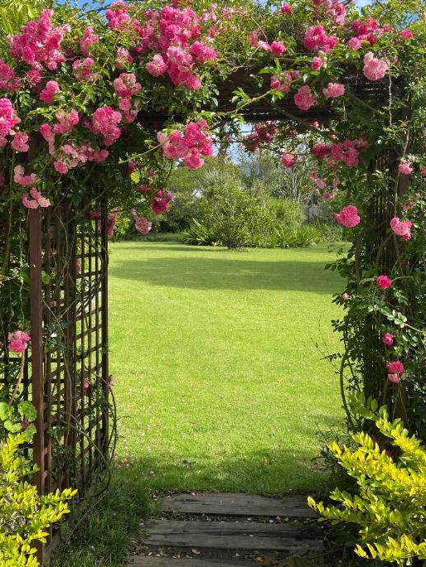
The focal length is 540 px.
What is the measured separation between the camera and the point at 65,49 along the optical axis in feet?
8.00

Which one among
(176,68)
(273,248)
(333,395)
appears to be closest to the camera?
(176,68)

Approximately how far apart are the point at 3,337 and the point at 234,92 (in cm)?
159

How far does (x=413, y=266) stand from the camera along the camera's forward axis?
2.52 m

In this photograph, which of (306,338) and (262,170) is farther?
(262,170)

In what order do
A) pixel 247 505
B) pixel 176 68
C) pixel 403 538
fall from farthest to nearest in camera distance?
pixel 247 505 > pixel 176 68 > pixel 403 538

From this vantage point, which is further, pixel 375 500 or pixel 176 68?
pixel 176 68

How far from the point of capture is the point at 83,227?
292 cm

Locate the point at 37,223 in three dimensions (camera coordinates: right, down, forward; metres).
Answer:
(-0.81, -0.28, 2.52)

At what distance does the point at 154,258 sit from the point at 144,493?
13278 millimetres

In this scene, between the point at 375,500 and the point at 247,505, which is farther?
the point at 247,505

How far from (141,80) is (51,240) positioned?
0.92 m

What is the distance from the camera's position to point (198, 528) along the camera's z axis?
3.17m

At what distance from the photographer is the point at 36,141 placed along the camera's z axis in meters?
2.47

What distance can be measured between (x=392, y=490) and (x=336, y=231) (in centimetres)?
182

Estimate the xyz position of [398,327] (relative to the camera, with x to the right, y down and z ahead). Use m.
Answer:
(0.85, 0.20, 2.47)

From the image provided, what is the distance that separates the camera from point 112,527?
3022mm

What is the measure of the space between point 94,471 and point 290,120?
236 centimetres

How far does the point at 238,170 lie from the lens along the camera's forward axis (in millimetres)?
23324

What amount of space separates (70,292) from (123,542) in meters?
1.35

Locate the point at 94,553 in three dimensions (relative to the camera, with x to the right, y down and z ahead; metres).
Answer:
(-0.60, 1.36, 2.79)

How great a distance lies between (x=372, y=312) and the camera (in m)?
2.50

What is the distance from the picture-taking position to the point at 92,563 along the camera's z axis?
8.80 ft
